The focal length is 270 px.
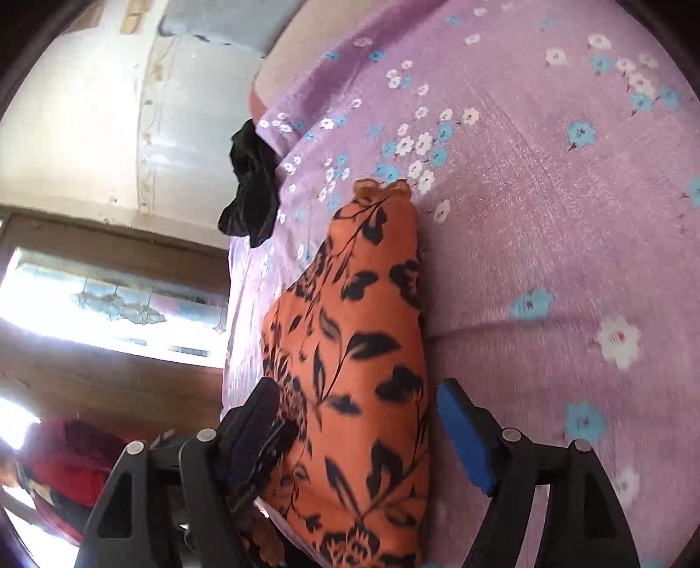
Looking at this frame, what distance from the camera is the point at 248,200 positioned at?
1.866ft

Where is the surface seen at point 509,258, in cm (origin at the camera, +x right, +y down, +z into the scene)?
(9.2, -3.0, 14.0)

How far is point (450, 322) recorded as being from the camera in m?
0.167

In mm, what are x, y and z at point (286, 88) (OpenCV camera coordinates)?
(-128, -412, 369)

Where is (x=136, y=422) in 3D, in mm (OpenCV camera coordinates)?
(-907, 477, 769)

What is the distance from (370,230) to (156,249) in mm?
1301

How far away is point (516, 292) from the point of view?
0.436 ft

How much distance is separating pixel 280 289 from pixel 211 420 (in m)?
0.897

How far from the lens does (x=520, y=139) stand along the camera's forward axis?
136 millimetres

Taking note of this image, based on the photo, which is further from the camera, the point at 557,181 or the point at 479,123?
the point at 479,123

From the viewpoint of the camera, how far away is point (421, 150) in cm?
22.0

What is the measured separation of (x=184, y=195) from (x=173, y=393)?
2.854 ft

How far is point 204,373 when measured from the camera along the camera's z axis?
1.019 m

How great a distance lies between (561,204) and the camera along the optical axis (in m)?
0.113

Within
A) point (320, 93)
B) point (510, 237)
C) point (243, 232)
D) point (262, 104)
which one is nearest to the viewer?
point (510, 237)

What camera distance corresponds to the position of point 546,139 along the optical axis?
11.8cm

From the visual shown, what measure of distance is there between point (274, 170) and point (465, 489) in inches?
25.91

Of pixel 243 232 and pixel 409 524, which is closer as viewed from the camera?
pixel 409 524

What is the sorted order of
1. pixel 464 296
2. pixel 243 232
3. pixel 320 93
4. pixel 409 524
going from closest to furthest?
pixel 409 524 < pixel 464 296 < pixel 320 93 < pixel 243 232

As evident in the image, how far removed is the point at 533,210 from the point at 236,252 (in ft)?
2.890

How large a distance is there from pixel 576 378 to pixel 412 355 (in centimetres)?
9.2

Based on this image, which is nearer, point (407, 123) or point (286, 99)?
point (407, 123)

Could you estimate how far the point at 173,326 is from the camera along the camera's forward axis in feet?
3.328

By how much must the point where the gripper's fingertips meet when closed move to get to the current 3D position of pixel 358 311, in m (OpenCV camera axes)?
(0.001, -0.034, 0.026)

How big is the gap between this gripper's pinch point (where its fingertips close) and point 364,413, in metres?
0.019

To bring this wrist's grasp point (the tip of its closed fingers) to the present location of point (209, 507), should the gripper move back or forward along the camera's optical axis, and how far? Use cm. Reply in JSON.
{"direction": "back", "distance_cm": 8.7}

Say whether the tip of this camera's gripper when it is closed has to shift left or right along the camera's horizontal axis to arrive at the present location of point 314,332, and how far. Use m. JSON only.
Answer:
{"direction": "left", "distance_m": 0.029}
